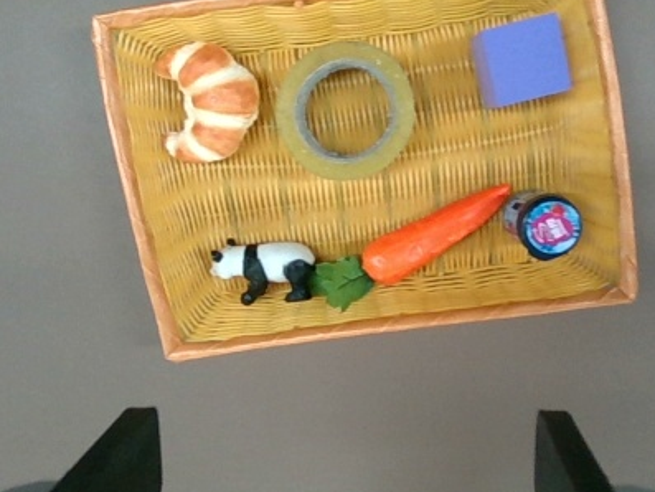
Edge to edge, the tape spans 11cm.
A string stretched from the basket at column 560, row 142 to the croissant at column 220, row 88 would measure 29cm.
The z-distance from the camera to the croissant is 51cm.
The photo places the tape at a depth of 51cm.
